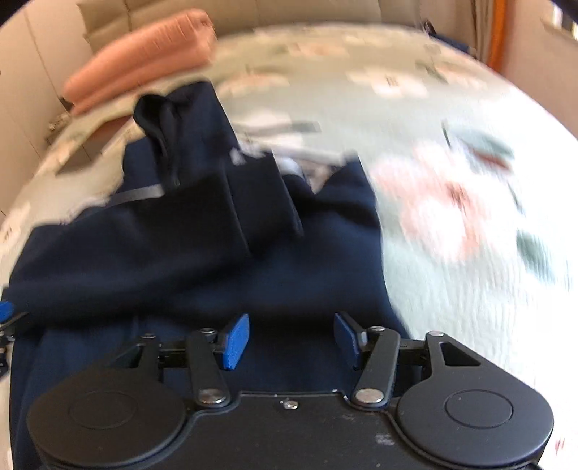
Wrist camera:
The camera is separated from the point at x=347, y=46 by 70.7 centimeters.
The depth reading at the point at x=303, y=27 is 98.7 centimeters.
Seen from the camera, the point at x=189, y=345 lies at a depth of 8.2 centimeters.
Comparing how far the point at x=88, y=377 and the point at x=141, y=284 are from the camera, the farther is the point at x=141, y=284.
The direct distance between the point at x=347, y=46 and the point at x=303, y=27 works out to 50.7 centimeters.
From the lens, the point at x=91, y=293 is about 21.0 centimeters away.
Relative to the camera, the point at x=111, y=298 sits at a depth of 21.1 centimeters.
